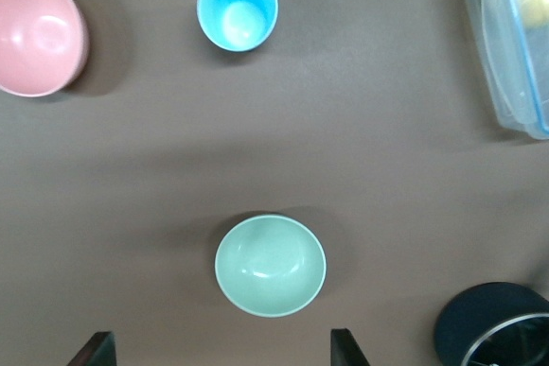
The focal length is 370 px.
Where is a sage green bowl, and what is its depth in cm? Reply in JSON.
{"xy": [271, 264], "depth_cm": 49.1}
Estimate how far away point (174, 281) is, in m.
0.52
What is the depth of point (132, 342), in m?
0.55
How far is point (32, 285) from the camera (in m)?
0.54
